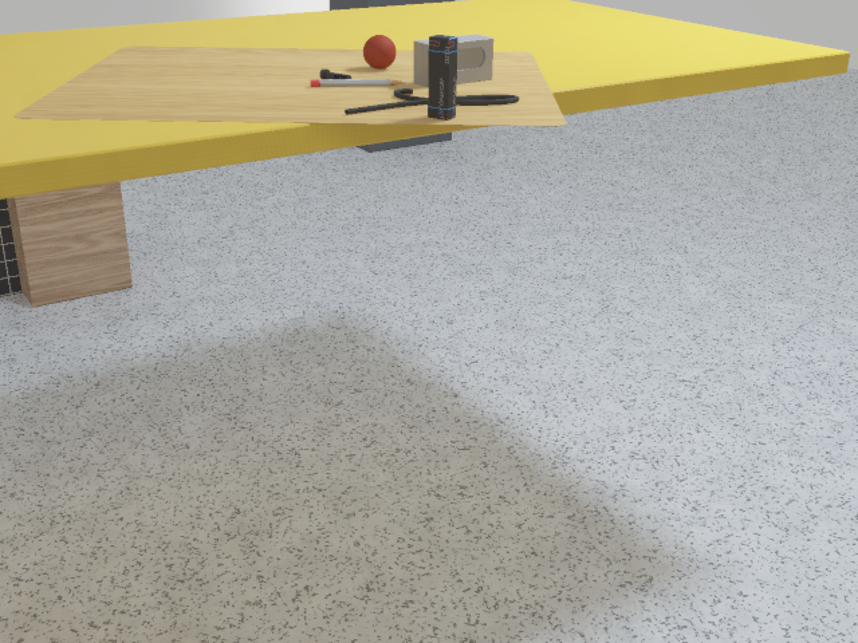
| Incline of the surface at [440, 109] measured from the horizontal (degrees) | 90 |
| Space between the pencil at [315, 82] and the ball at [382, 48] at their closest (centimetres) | 7.8 |
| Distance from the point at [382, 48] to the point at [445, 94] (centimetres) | 24.6 |
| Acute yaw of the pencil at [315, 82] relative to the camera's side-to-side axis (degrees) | 6 |
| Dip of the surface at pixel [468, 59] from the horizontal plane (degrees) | 90 |
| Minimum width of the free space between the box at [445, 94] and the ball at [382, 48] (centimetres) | 22.0 |
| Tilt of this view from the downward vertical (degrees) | 65 |
